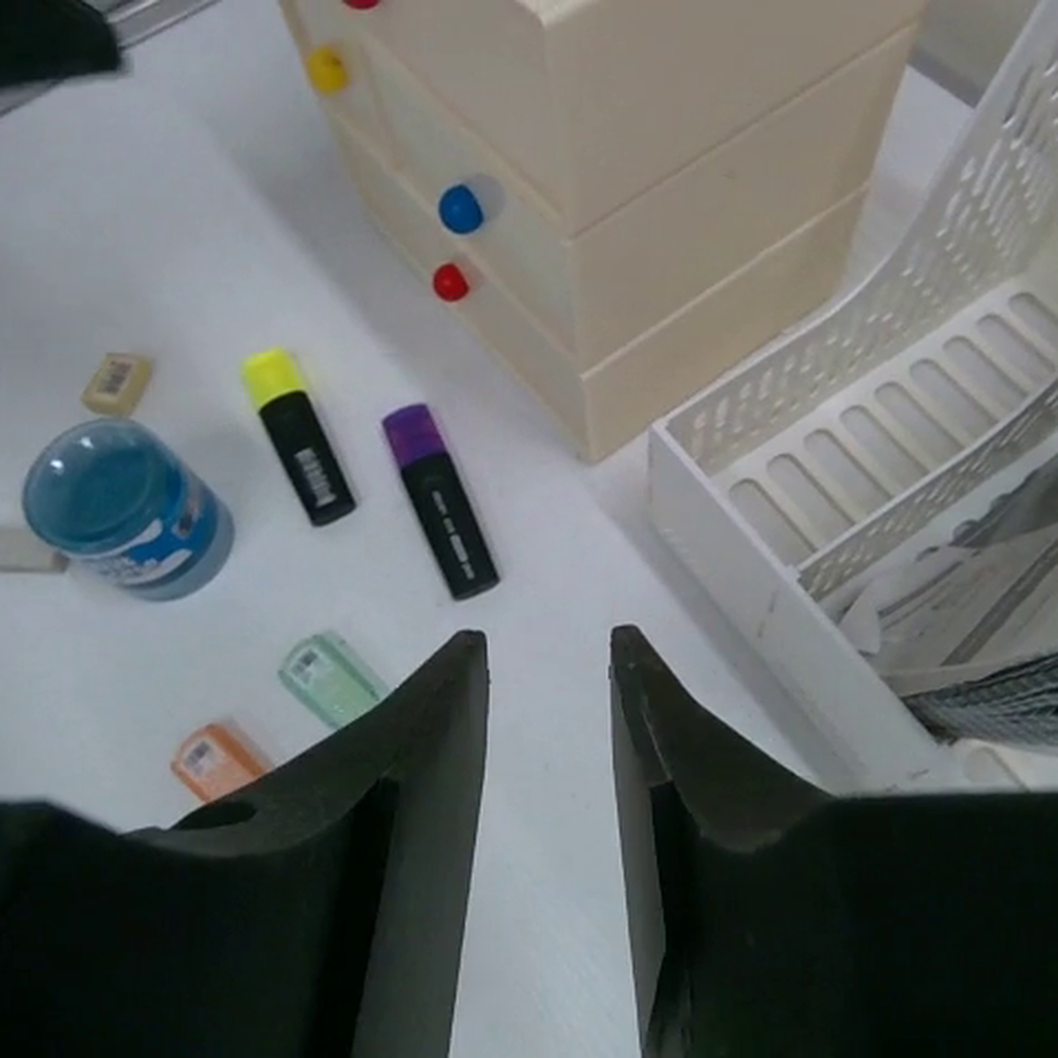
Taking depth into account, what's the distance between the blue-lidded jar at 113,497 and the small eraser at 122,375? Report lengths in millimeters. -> 127
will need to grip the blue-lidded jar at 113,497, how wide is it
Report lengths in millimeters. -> 60
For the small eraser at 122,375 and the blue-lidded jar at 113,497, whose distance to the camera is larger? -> small eraser
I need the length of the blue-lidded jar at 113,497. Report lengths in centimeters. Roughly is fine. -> 9
